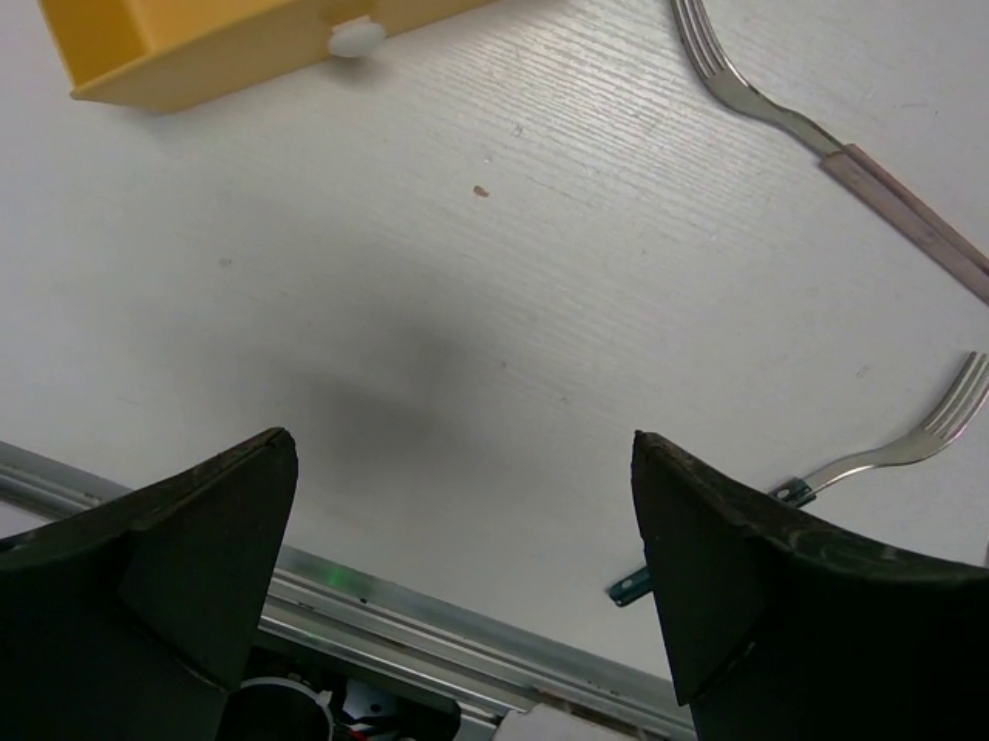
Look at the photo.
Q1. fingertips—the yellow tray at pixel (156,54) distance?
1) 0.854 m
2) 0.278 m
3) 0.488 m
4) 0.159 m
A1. 4

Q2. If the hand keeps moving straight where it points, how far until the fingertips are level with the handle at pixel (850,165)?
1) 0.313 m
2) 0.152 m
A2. 2

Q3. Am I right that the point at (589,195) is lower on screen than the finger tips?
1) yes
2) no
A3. 2

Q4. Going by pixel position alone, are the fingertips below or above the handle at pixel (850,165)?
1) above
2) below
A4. 2

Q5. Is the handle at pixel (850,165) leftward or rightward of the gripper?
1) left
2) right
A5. 2

